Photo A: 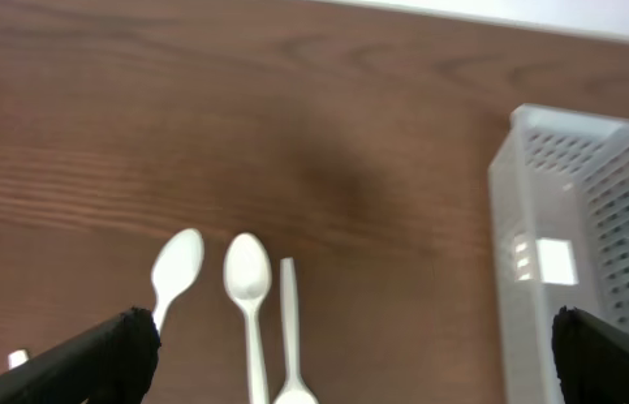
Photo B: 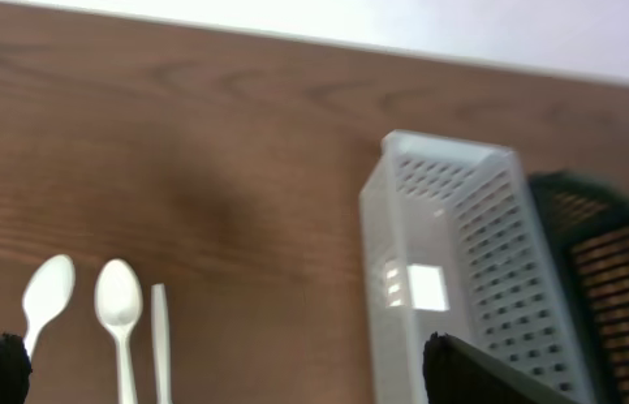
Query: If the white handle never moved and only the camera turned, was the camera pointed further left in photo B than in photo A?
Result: No
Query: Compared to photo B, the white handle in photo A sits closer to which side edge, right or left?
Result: Right
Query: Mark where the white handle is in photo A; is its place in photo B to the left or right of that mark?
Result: Left
